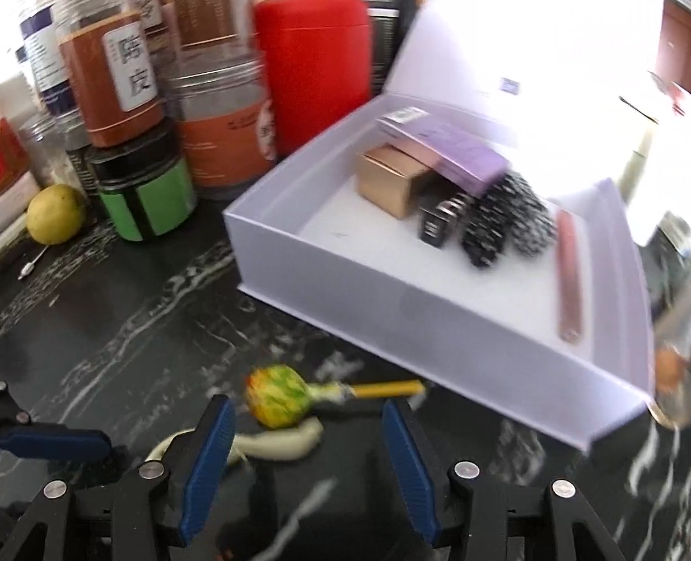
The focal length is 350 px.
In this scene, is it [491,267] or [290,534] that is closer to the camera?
[290,534]

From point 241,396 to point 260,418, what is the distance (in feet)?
0.07

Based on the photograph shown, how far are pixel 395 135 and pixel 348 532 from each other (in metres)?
0.24

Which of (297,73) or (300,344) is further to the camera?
(297,73)

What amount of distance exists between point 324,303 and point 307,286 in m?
0.01

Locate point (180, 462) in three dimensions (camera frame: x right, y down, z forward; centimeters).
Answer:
(-4.1, 4.6, 7.1)

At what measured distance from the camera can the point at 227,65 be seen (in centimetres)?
19.4

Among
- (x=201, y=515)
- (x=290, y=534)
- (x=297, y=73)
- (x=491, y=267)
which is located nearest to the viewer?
(x=201, y=515)

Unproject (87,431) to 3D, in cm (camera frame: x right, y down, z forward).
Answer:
(-12.2, 7.0, 11.9)

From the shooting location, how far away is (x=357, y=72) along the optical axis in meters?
0.25

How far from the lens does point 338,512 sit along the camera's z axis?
0.12 m

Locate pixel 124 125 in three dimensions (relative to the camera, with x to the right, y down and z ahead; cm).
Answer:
(-14.2, -10.7, 17.7)

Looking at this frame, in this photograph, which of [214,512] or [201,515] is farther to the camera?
[214,512]

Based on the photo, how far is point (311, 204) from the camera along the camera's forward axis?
0.24 meters

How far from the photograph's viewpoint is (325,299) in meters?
0.17

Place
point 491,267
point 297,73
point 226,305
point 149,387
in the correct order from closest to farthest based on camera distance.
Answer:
1. point 149,387
2. point 226,305
3. point 491,267
4. point 297,73

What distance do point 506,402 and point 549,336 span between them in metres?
0.06

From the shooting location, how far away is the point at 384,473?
0.14m

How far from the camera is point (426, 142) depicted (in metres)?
0.22

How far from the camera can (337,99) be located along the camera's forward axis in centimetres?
26.1

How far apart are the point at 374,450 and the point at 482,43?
1.194 ft

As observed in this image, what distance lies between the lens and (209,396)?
15.7 cm

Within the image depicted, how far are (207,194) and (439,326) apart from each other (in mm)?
213
